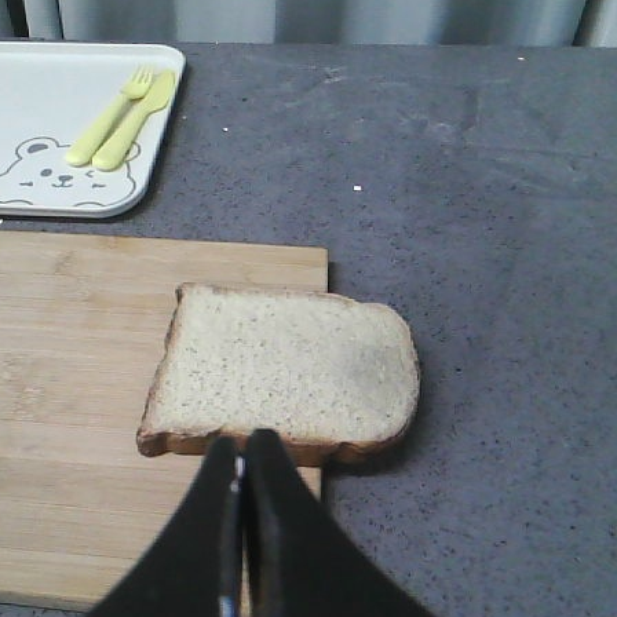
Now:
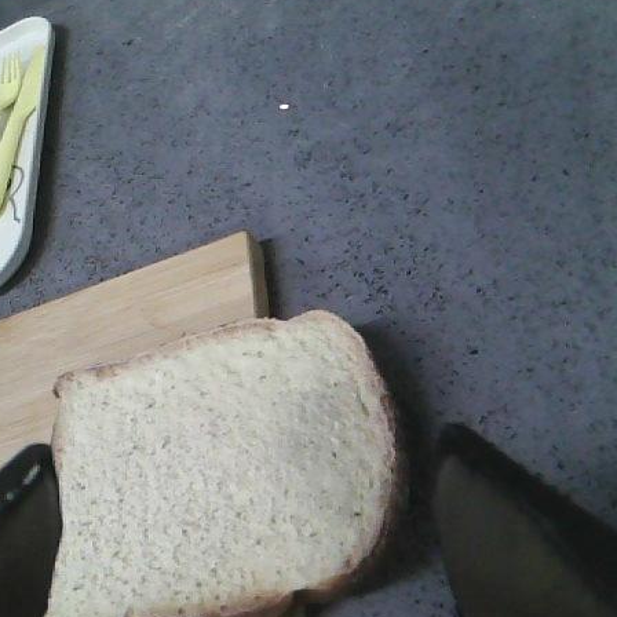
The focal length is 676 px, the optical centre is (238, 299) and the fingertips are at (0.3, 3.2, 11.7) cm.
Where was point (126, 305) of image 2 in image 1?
[227, 261]
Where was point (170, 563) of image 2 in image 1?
[257, 408]
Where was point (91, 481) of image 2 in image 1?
[202, 349]
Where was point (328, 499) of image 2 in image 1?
[371, 403]
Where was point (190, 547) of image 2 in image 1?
[273, 403]
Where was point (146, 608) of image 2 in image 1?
[238, 426]
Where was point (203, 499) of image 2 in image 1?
[286, 380]
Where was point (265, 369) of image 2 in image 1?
[340, 325]
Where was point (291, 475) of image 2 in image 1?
[349, 384]
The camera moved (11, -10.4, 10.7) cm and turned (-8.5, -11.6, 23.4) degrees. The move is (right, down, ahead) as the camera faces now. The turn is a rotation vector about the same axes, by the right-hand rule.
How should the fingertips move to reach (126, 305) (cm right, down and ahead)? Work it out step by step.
In image 1: (227, 261)
Lens distortion: small
Corrected for the turn = (227, 261) rotated by (8.5, 11.6, -23.4) degrees = (327, 140)
Shift in x = 327 - 126 = 201 px
Pixels from centre = 327 - 238 = 89 px
Depth = (focal length * move right - pixels from centre * move ahead) / shift = (676 * 11 - 89 * 10.7) / 201 = (7436 - 952.3) / 201 = 6483.7 / 201 = 32.3 cm
Right of the camera = (x - centre x) * depth / focal length = (126 - 238) * 32.3 / 676 = -5.4 cm
Down from the camera = (y - centre y) * depth / focal length = (305 - 299) * 32.3 / 676 = 0.3 cm
From the fingertips = (right, down, depth) - fingertips = (-5.4, 0.3, 32.3) - (0.3, 3.2, 11.7) = (-5.7, -2.9, 20.6) cm
Between the fingers? no
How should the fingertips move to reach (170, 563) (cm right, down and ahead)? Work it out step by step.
In image 1: (257, 408)
Lens distortion: small
Corrected for the turn = (257, 408) rotated by (8.5, 11.6, -23.4) degrees = (415, 266)
Shift in y = 266 - 563 = -297 px
Pixels from centre = 266 - 299 = -33 px
Depth = (focal length * move down - pixels from centre * move ahead) / shift = (676 * (-10.4) - (-33) * 10.7) / (-297) = (-7030.4 - (-353.1)) / (-297) = -6677.3 / (-297) = 22.5 cm
Right of the camera = (x - centre x) * depth / focal length = (170 - 238) * 22.5 / 676 = -2.3 cm
Down from the camera = (y - centre y) * depth / focal length = (563 - 299) * 22.5 / 676 = 8.8 cm
From the fingertips = (right, down, depth) - fingertips = (-2.3, 8.8, 22.5) - (0.3, 3.2, 11.7) = (-2.6, 5.6, 10.8) cm
Between the fingers? no
